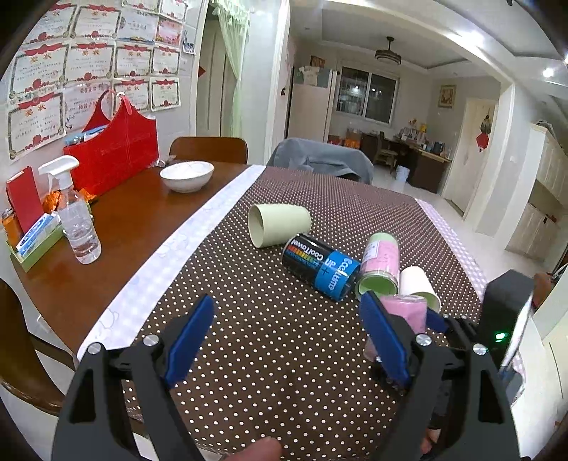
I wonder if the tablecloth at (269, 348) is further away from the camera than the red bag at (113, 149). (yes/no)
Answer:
no
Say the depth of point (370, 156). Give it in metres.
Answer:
Approximately 4.196 metres.
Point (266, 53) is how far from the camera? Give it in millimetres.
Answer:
1687 millimetres from the camera.
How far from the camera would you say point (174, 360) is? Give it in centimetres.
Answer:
Close to 6.5 centimetres.
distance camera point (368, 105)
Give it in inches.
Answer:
It's roughly 156.4 inches from the lens.
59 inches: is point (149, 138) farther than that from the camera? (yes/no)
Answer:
no
